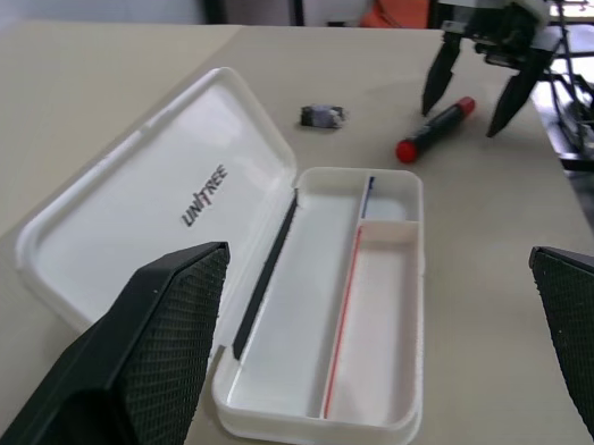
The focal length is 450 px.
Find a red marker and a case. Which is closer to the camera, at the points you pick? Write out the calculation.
Red marker: at (410, 148), depth ≈ 34.1 cm
Case: at (319, 338), depth ≈ 21.6 cm
Compare the depths: 21.6 < 34.1
Answer: case
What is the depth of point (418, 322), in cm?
21.1
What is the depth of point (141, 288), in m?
0.072
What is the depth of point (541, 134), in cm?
38.3
